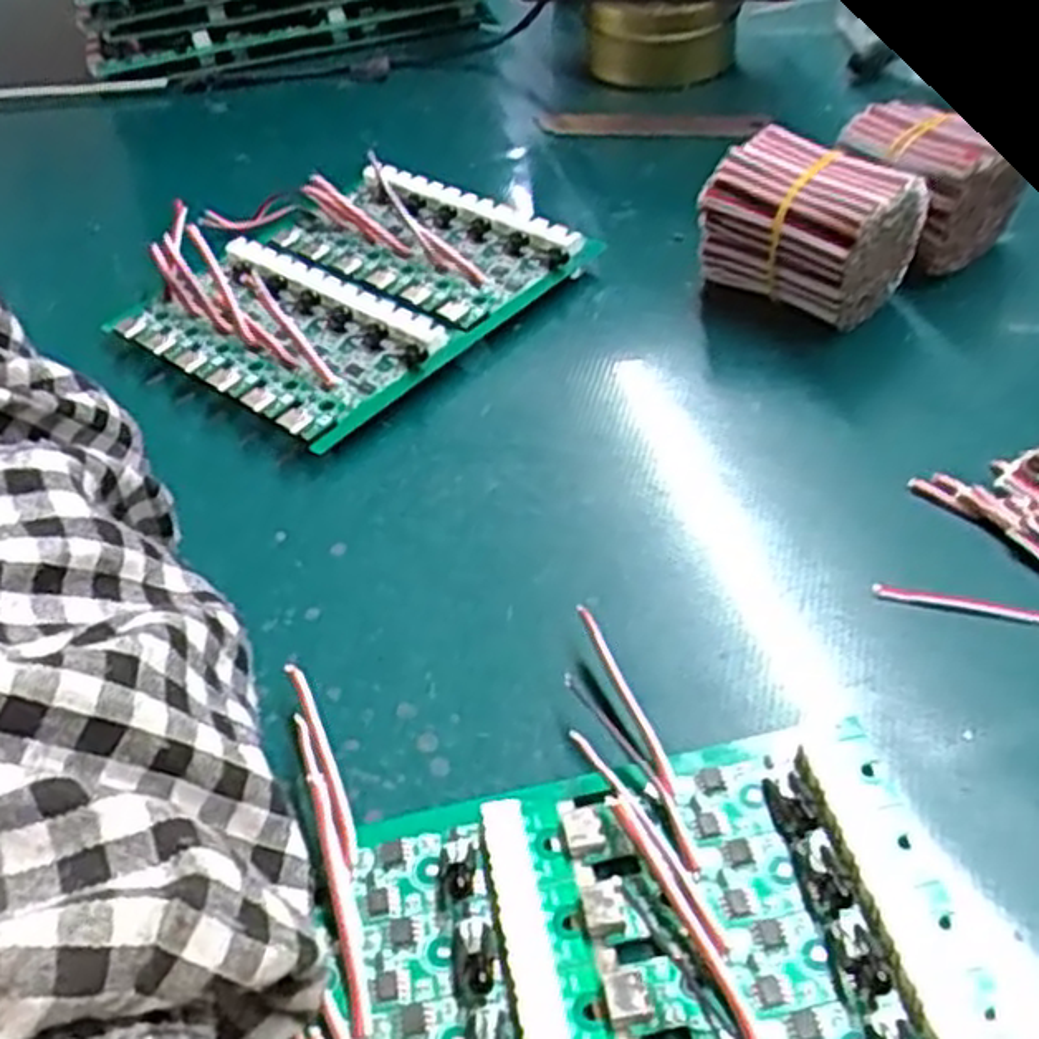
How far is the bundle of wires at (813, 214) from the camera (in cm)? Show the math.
Endpoints: (702, 188), (910, 264)
Physical size ≈ 6.3 cm
Size in pixels = √((910 − 702)² + (264 − 188)²) = 221 px
Focal length ≈ 1080 px
Distance from the camera = focal length × physical size ÷ size in pixels = 1080 × 6.3 ÷ 221 = 30.8 cm
